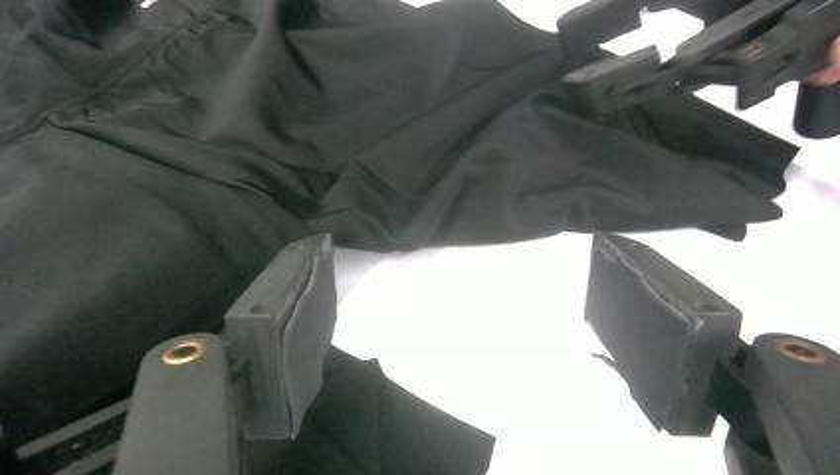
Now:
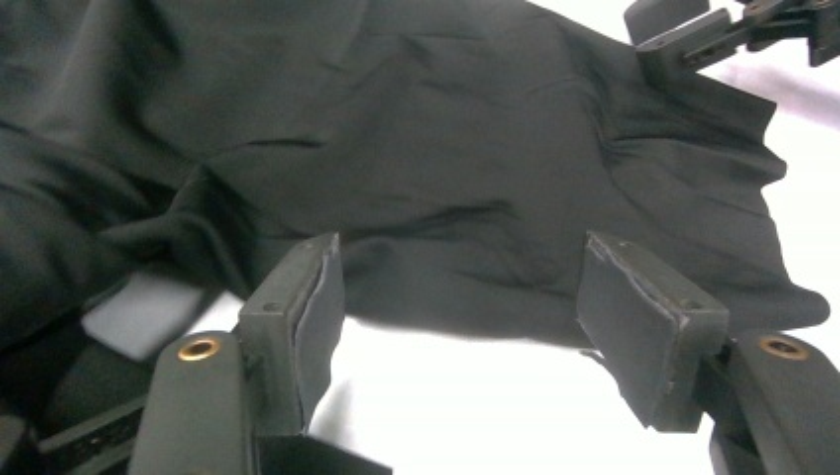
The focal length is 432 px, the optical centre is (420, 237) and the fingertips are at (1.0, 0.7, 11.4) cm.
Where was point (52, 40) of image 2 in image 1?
[217, 74]
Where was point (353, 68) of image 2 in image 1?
[449, 95]
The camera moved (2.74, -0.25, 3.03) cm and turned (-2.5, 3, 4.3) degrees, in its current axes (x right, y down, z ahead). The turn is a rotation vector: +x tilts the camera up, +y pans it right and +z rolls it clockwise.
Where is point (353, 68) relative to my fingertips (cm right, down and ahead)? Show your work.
Match in image 1: (449, 95)
Lens distortion: small
With the camera's turn undone = (449, 95) rotated by (2.5, -3, -4.3) degrees = (415, 73)
Parallax in x = 415 - 353 = 62 px
Pixels from centre = 415 - 420 = -5 px
Depth = (focal length · move right - pixels from centre · move ahead) / parallax = (432 · 2.74 - (-5) · 3.03) / 62 = (1183.68 - (-15.15)) / 62 = 1198.83 / 62 = 19.3 cm
Right of the camera = (x - centre x) · depth / focal length = (353 - 420) · 19.3 / 432 = -3.0 cm
Down from the camera = (y - centre y) · depth / focal length = (68 - 237) · 19.3 / 432 = -7.6 cm
Offset = (right, down, depth) - fingertips = (-3.0, -7.6, 19.3) - (1.0, 0.7, 11.4) = (-4.0, -8.3, 7.9) cm
Would the fingertips close on that exact spot? no
